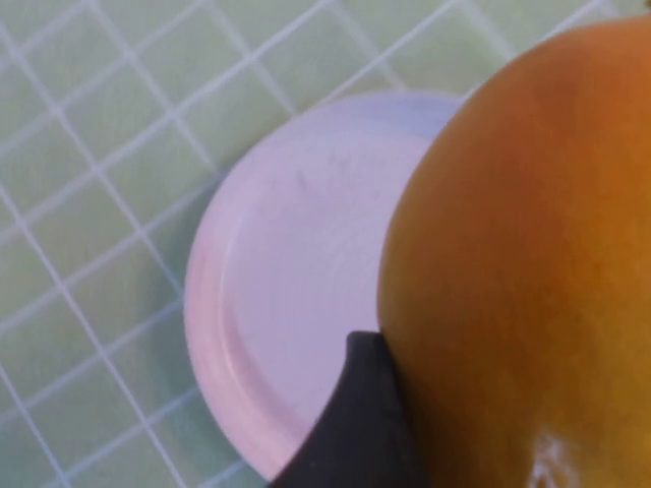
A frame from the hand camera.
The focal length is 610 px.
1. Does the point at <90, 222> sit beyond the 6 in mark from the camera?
Yep
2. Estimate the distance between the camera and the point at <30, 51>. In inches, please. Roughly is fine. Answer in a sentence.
In camera coordinates, the point at <30, 51> has a depth of 13 in.
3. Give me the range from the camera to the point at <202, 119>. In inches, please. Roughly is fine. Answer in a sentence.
The photo places the point at <202, 119> at a depth of 12 in.
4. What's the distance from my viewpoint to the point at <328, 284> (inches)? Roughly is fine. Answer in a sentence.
The camera is separated from the point at <328, 284> by 11 in.
